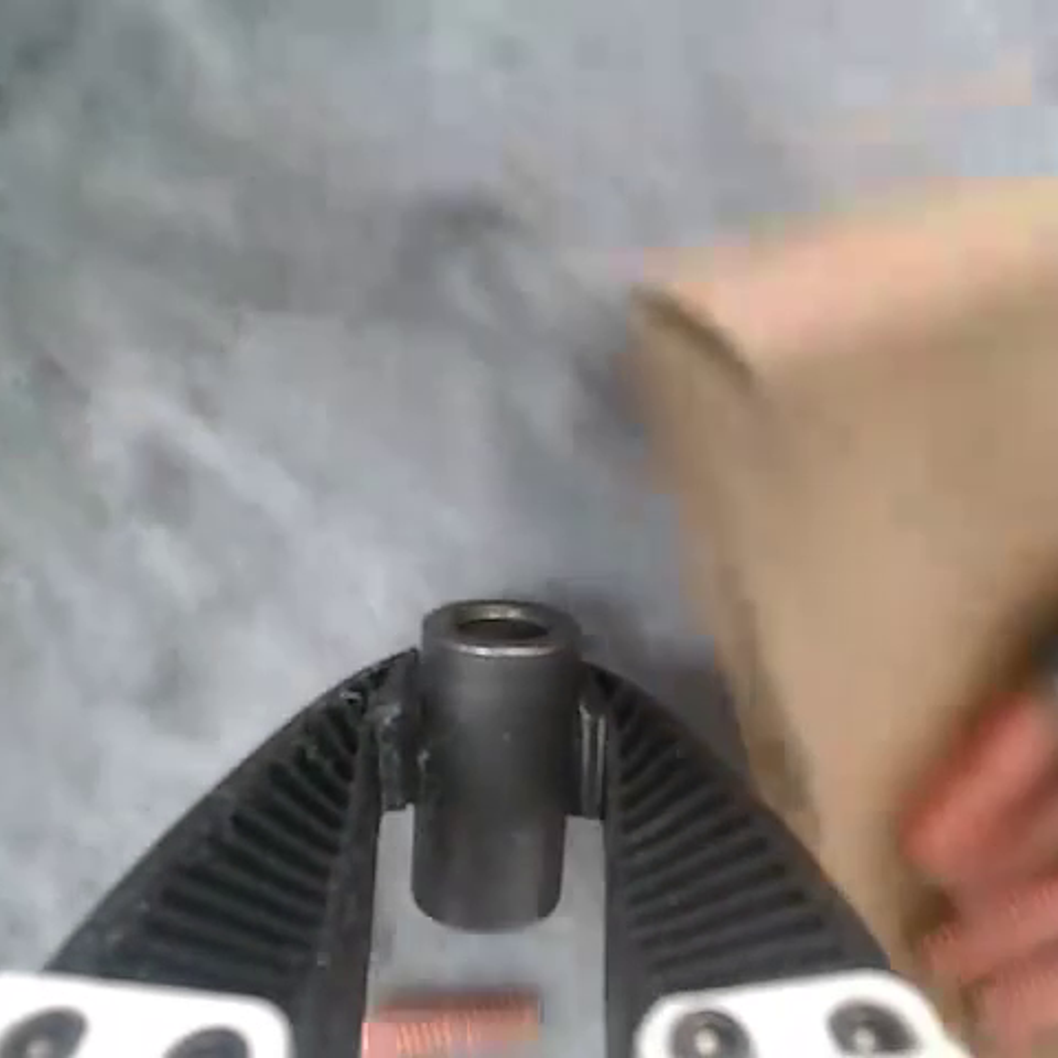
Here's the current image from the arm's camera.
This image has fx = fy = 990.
estimated width of the dark sleeve - 1.8 cm.
max dimension of the dark sleeve - 4.0 cm.
lens-to-box distance - 14.3 cm.
estimated depth of the dark sleeve - 11.6 cm.
